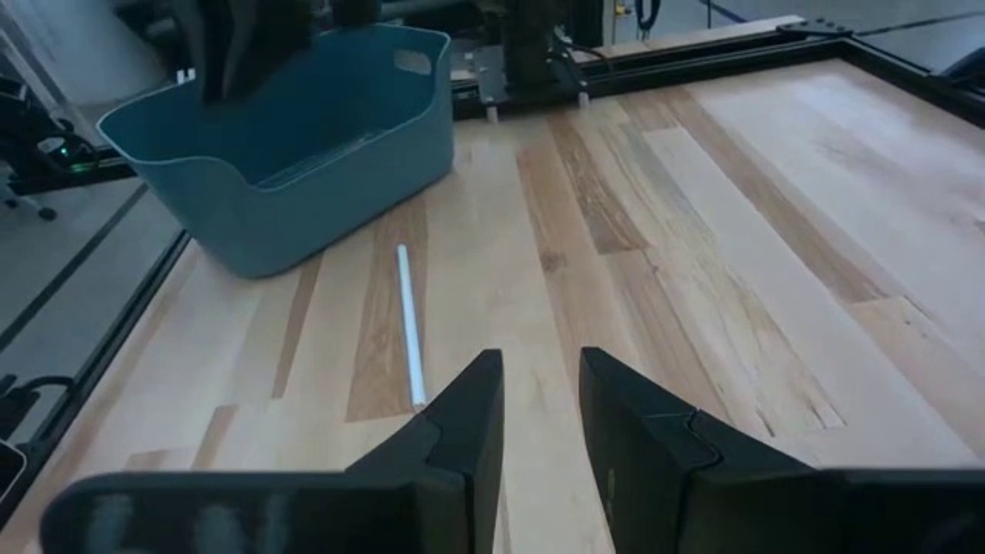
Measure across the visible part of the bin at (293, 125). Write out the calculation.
Real size ≈ 24.7 cm
Edges: (161, 201), (452, 101)
Size in the image = √((452 - 161)² + (201 - 101)²) = 308 px
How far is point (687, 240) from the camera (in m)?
0.378
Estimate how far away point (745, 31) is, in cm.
66.3
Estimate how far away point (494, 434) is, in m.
0.083
